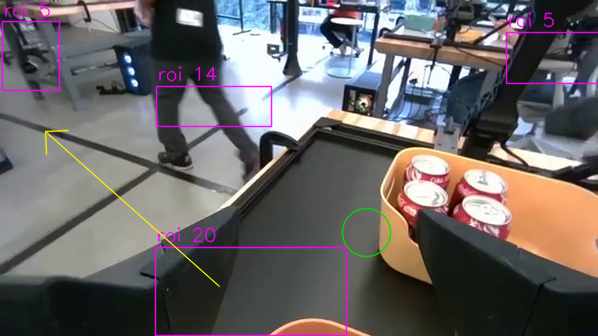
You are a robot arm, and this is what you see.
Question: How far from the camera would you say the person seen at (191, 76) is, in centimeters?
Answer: 165.1

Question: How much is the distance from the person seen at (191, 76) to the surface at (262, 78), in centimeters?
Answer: 216.6

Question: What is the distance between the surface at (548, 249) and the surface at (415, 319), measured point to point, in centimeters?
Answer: 25.5

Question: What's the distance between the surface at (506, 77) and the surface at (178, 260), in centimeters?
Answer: 61.8

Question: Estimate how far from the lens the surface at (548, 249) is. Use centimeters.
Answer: 45.6

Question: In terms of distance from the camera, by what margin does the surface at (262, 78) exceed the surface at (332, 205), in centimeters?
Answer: 317.2

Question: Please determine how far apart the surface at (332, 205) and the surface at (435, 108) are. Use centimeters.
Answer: 265.1

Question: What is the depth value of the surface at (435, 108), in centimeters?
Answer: 282.5

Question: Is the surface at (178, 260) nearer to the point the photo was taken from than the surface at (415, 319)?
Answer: yes

